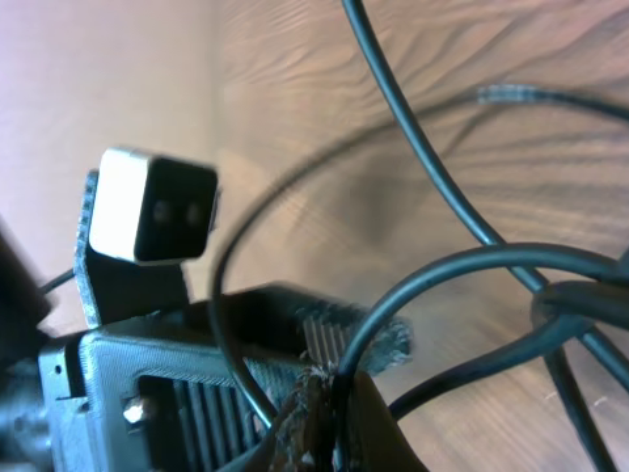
point 85,268 camera depth (meters) = 0.18
dist point 123,57 to point 134,433 (meters) = 0.66
camera proximity point 214,24 vs point 55,417 = point 55,417
point 134,433 depth (meters) = 0.12
point 123,57 camera range (meters) = 0.64
sensor-to-point 625,439 distance (meters) = 0.12
point 153,66 z distance from camera (meters) = 0.66
